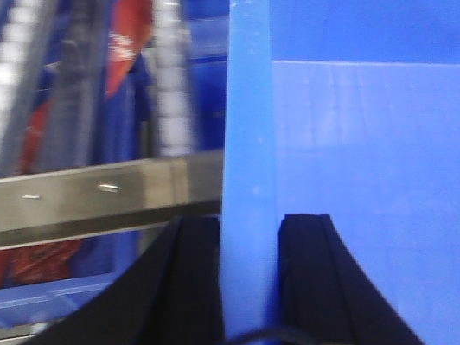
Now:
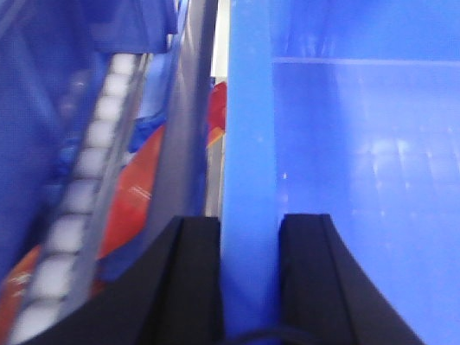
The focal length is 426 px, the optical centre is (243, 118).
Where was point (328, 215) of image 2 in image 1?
on the gripper
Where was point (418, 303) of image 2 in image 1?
[420, 287]
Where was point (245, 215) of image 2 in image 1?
moved
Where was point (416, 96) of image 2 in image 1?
[413, 91]
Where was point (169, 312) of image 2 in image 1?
on the gripper
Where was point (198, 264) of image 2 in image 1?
on the gripper
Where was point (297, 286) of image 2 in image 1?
on the gripper
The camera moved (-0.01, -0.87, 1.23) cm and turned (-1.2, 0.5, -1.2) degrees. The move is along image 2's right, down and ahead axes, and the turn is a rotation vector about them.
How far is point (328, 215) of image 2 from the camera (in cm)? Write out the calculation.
Match in image 1: it moves with the camera, so can't triangulate
Depth ≈ 10.8 cm
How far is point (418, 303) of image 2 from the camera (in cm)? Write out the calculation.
Match in image 1: (420, 287)
Lens distortion: small
Corrected for the turn = (420, 287) rotated by (1.2, -0.5, 1.2) degrees = (411, 280)
Parallax in y = 280 - 303 = -23 px
Pixels from centre = 280 - 118 = 162 px
Depth = (focal length * move down - pixels from centre * move ahead) / parallax = (426 * (-0.87) - 162 * 1.23) / (-23) = (-370.62 - 199.26) / (-23) = -569.88 / (-23) = 24.8 cm
